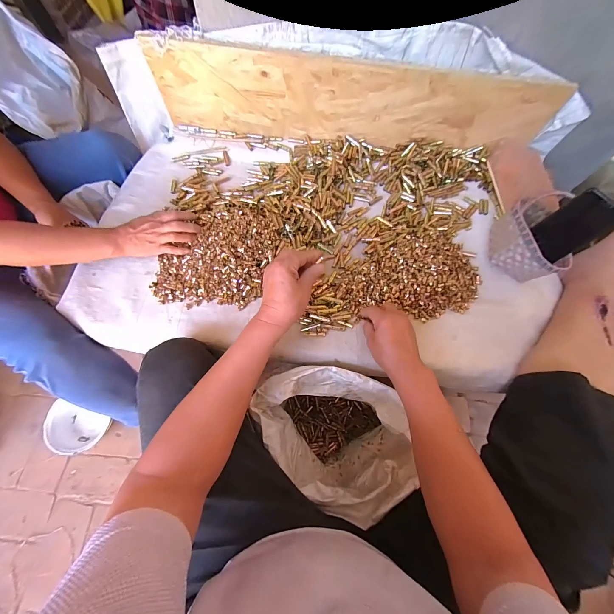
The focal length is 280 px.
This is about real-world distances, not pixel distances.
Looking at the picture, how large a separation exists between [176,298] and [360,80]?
59.8 cm

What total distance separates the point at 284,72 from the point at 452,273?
1.813 feet

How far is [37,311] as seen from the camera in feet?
1.560

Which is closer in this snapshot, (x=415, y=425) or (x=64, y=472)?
(x=415, y=425)

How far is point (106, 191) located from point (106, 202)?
0.085 ft

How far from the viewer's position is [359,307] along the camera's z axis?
20.93 inches

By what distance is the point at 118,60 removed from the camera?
0.632 m

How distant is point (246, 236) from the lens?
55.2 centimetres

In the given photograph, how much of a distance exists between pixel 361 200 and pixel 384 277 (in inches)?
9.09

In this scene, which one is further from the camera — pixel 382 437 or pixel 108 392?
pixel 382 437

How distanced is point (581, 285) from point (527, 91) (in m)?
0.419

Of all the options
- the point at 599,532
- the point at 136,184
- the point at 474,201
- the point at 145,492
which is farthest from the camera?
the point at 136,184

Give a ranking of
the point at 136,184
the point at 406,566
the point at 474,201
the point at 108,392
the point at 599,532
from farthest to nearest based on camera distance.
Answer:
the point at 136,184 → the point at 474,201 → the point at 108,392 → the point at 406,566 → the point at 599,532

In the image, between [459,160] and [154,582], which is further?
[459,160]

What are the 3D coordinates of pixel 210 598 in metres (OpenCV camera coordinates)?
(-0.085, 0.256, 0.242)

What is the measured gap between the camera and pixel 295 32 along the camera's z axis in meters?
0.553

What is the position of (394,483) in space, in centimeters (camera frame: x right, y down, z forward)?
(16.0, 32.4, 50.6)

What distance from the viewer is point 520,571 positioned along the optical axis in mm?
279

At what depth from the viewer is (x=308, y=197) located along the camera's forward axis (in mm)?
640

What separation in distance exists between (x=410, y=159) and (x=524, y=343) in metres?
0.498

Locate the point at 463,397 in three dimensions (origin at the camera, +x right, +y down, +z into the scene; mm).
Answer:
(551, 319, 969)

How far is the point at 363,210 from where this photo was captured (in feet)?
2.153

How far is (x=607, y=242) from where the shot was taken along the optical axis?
0.563 meters
